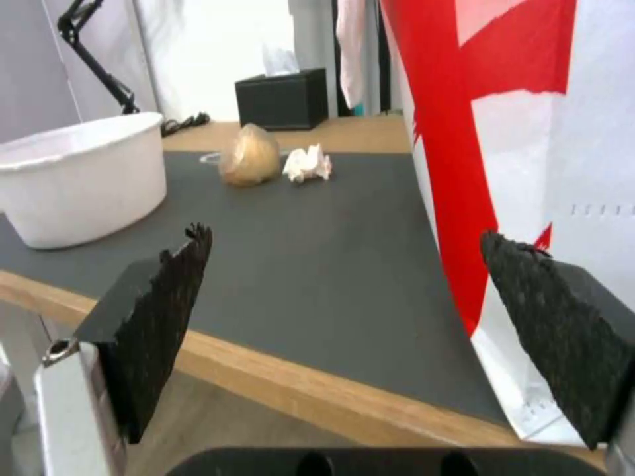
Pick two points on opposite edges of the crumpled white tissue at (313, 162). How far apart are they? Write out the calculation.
True span ~ 7.1 cm
Opposite edges: (283, 167), (331, 160)
Span in the image = sqrt((331 - 283)**2 + (167 - 160)**2) = 49 px
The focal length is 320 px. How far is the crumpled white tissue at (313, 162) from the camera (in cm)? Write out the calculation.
Distance = focal length * true span / span in the image = 320 * 7.1 / 49 = 46.4 cm
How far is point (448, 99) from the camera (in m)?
0.168
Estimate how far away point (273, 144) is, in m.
0.518
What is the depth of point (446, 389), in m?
0.200
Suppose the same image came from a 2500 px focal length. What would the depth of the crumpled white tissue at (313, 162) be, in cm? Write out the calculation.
Distance = focal length * true span / span in the image = 2500 * 7.1 / 49 = 362.2 cm
